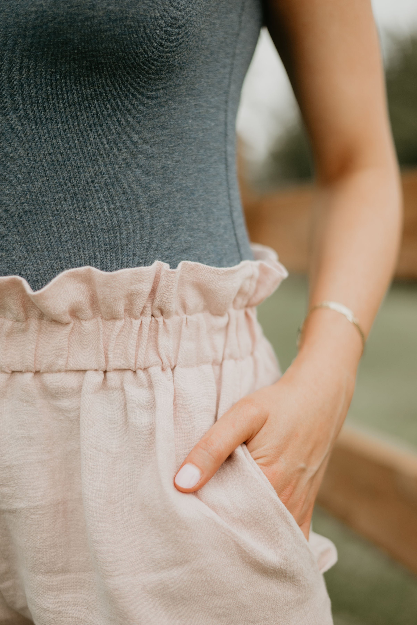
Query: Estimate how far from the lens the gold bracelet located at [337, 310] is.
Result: Measured from the camera, the gold bracelet located at [337, 310] is 0.498 metres away.
